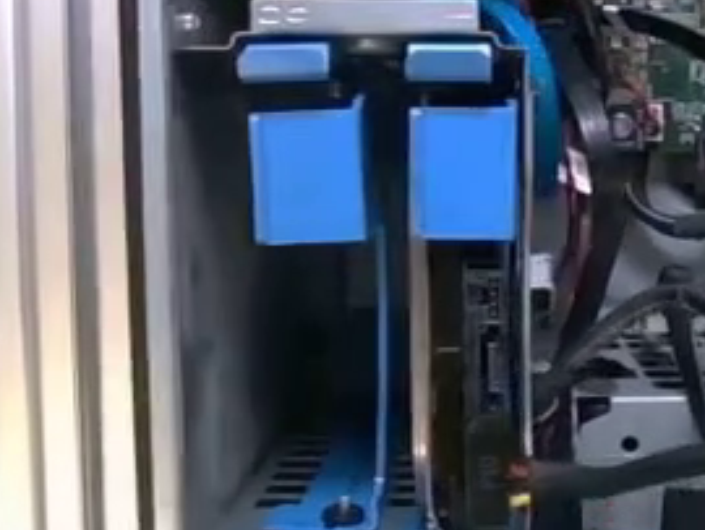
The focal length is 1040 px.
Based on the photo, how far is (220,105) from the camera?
0.785 ft

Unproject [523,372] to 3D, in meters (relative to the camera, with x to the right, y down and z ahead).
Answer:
(0.036, 0.022, 0.215)

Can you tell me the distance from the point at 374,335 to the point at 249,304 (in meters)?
0.09

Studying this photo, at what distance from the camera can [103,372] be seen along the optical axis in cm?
38.2

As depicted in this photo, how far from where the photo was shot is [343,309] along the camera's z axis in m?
0.36

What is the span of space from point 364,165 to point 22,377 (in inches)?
8.63

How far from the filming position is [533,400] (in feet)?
0.77

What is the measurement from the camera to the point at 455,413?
8.40 inches

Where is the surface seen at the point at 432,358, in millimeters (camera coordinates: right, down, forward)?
(17, 19, 214)

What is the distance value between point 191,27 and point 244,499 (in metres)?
0.12

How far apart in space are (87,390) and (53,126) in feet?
0.30

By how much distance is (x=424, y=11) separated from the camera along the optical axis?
19.9 cm

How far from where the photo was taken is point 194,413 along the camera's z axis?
0.23 m

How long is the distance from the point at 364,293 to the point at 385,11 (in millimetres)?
167

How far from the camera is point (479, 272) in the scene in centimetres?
20.9

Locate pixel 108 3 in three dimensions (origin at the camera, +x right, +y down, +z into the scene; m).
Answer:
(-0.081, -0.089, 0.366)

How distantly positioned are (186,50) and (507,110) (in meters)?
0.06

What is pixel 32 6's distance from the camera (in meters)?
0.37
